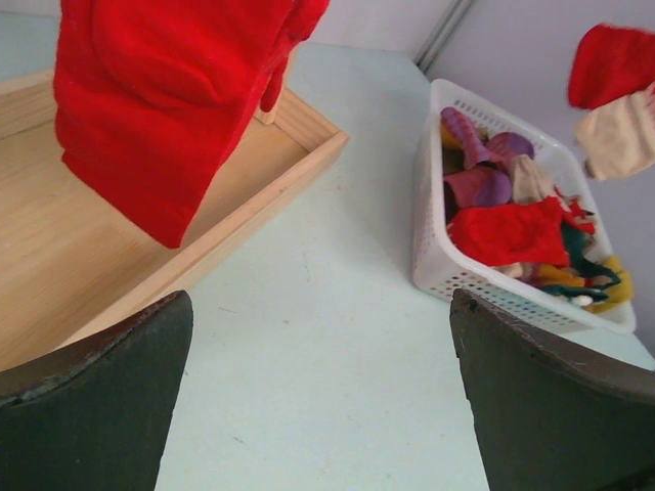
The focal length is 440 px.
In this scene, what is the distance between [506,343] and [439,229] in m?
0.334

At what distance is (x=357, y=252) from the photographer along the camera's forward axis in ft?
1.675

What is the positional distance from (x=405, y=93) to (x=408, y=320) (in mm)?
471

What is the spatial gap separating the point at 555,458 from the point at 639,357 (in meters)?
0.692

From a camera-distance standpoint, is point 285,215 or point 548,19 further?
point 548,19

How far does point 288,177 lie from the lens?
1.497ft

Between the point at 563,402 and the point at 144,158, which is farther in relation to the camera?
the point at 144,158

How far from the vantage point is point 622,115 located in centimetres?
42.4

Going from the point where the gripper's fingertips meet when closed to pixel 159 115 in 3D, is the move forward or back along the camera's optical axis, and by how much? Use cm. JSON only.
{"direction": "forward", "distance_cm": 4.4}

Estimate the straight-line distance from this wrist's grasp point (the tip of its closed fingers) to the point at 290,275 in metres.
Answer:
0.304

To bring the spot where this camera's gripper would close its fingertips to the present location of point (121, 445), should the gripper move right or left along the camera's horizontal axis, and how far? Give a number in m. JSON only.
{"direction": "left", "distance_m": 0.044}

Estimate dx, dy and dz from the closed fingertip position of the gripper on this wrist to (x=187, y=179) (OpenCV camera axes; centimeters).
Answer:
(-6.7, -5.1, 6.8)

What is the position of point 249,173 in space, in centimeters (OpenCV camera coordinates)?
(-9.0, -8.3, 50.3)

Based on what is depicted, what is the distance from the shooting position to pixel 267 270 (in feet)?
1.458

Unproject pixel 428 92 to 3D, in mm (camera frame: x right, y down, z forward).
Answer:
(190, -289, 830)

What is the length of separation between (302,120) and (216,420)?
36.6 centimetres

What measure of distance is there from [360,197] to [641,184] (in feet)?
1.500

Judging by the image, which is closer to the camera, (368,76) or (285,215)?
(285,215)

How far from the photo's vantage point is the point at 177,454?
31.7cm

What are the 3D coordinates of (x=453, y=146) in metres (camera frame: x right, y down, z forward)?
(0.155, -0.121, 0.541)

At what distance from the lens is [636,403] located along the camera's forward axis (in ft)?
0.198

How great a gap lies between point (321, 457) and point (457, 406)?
0.162 meters

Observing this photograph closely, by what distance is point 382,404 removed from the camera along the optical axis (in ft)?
1.350

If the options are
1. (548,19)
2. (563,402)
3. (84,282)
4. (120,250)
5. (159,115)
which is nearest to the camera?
(563,402)

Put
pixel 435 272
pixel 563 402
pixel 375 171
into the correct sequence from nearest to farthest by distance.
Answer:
pixel 563 402
pixel 435 272
pixel 375 171

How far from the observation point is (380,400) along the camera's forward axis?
1.354 feet

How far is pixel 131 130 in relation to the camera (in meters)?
0.201
